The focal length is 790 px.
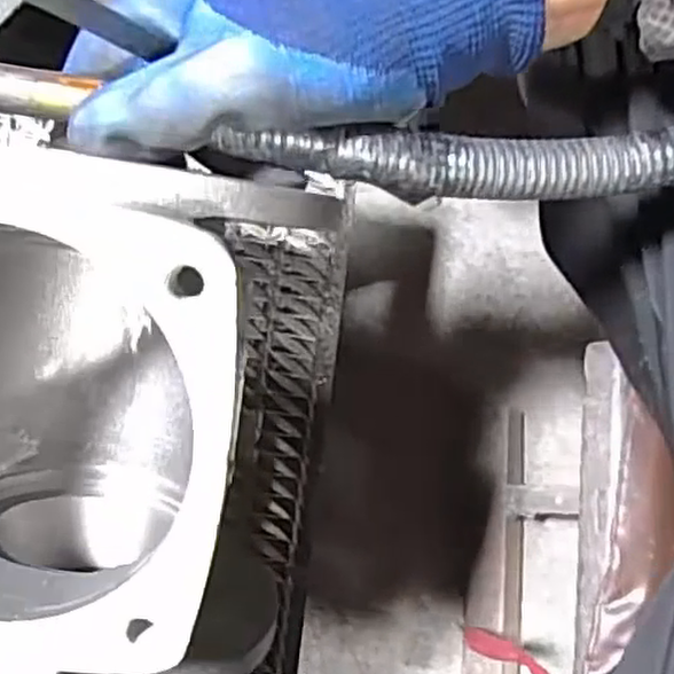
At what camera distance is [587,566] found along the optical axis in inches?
17.65

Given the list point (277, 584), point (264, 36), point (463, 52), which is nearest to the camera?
point (264, 36)

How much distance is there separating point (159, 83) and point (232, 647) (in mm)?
311

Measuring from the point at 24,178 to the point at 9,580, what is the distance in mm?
149

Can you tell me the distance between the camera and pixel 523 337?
0.72m

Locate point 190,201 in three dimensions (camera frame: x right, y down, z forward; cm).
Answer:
(-4.6, -4.2, 24.6)

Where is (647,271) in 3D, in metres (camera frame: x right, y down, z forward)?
(0.134, -0.028, 0.366)

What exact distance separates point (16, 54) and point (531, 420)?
1.604ft

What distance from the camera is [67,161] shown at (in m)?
0.23

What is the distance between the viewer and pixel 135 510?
0.39 metres

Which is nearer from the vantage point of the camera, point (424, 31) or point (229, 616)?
point (424, 31)

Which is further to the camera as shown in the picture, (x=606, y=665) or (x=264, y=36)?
(x=606, y=665)

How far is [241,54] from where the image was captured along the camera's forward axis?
237mm

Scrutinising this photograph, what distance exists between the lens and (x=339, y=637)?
2.045ft

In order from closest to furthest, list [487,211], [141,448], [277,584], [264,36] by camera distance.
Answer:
[264,36]
[141,448]
[277,584]
[487,211]

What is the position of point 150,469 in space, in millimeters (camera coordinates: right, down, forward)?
(-96, 68, 397)

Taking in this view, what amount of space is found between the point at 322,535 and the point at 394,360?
165mm

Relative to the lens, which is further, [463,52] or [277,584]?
[277,584]

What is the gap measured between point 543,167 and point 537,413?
0.44 metres

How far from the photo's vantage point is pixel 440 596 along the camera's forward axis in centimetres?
64.8

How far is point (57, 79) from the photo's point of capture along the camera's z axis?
0.27m

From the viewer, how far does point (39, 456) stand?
379 mm

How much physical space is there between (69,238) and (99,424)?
185mm
